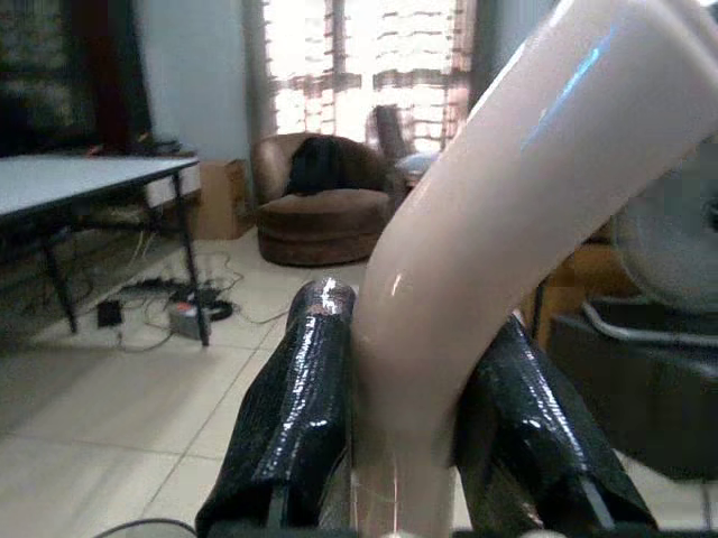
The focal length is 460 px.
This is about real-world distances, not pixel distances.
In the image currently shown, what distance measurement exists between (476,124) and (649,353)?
106.3 cm

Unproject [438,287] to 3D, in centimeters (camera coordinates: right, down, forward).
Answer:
(1.0, 0.3, 6.2)

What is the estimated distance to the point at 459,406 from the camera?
0.071 meters

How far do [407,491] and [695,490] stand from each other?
3.846ft

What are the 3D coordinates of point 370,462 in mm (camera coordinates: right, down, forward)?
(2, 33, 77)

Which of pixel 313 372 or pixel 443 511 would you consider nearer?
pixel 313 372

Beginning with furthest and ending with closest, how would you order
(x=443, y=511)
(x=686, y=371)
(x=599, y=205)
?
1. (x=686, y=371)
2. (x=443, y=511)
3. (x=599, y=205)

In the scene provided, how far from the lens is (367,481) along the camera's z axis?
0.079 m

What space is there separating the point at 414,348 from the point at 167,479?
44.26 inches

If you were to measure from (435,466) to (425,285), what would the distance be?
34 millimetres

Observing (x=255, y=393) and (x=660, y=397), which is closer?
(x=255, y=393)

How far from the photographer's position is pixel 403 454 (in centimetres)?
7.4

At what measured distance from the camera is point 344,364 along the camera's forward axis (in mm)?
68

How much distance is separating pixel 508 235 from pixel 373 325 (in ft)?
0.077

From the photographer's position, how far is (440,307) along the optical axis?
0.062 m

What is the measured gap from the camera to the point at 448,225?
0.199 feet

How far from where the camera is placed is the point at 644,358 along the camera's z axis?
0.938 m

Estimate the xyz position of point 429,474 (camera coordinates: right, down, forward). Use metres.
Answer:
(0.011, 0.035, 0.077)

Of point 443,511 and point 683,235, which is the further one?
point 683,235

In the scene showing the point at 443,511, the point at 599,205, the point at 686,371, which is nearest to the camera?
the point at 599,205

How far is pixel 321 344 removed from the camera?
2.67 inches

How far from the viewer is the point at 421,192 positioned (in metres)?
0.066

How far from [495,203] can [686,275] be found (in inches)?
42.74
